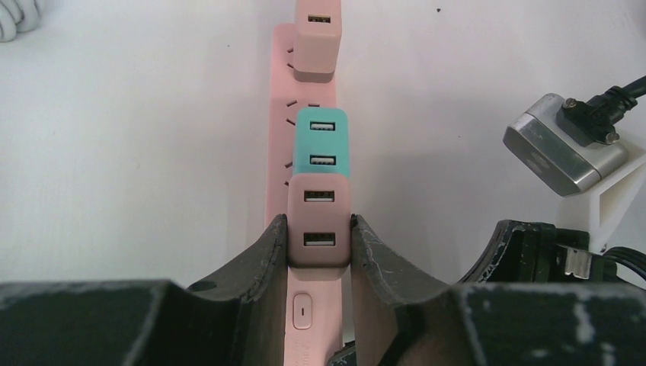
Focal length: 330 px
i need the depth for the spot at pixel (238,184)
around 22.3 cm
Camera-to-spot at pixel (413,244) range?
around 22.5 cm
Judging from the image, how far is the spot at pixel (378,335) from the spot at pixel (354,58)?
around 24.1 cm
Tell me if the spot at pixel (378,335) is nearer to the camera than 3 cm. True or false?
false
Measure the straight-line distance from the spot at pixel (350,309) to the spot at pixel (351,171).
around 9.3 cm
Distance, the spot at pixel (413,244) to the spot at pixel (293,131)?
around 11.1 cm
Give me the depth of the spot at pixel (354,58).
around 26.5 cm
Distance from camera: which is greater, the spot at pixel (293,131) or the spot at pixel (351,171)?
the spot at pixel (351,171)
